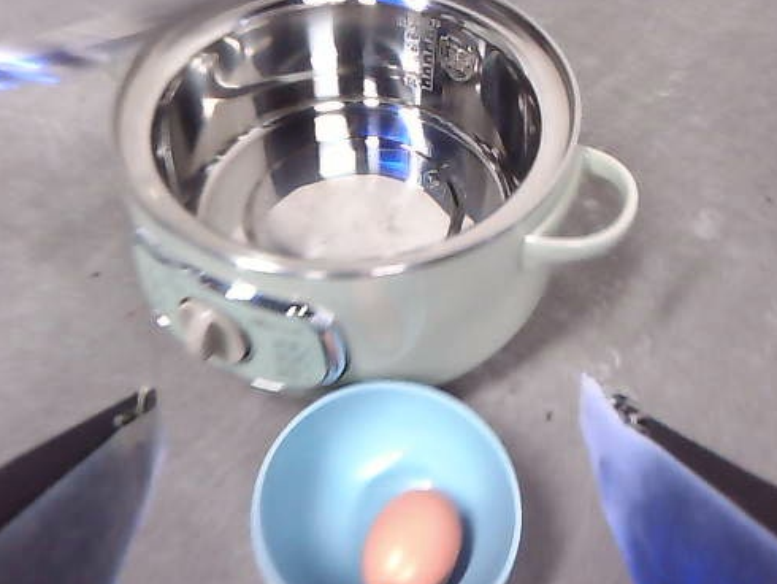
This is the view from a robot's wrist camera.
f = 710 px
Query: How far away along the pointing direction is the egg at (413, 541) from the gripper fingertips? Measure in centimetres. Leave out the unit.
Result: 14.3
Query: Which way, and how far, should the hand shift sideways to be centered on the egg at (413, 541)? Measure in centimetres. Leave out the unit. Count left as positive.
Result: -1.7
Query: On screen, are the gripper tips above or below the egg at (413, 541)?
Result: above
